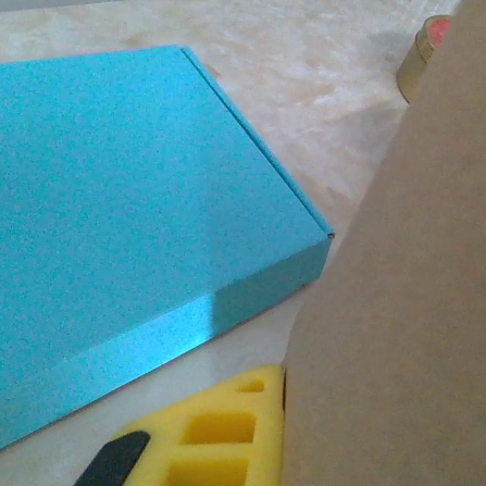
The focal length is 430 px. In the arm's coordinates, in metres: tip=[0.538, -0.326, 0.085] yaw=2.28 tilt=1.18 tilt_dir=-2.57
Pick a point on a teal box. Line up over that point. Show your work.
Teal box: pixel (125, 222)
Going straight down, the gripper lands at: (251, 428)
Gap right in the picture ≈ -0.049 m
Gap up in the picture ≈ 0.060 m
Picture right, in the arm's axes = (cos(yaw), sin(yaw)) = (cos(2.28), sin(2.28)) = (-0.651, 0.759)
Picture up, in the arm's axes = (-sin(yaw), cos(yaw)) = (-0.759, -0.651)
Move = gap right · picture right + gap up · picture up = -0.049 · (-0.651, 0.759) + 0.060 · (-0.759, -0.651) = (-0.014, -0.076) m
Target = tip + move = (0.538, -0.326) + (-0.014, -0.076) = (0.524, -0.402) m
Length of the move = √((-0.014)² + (-0.076)²) = 0.077 m
Lined up before the move (within 0.02 m)? 0.077 ≥ 0.02, so no
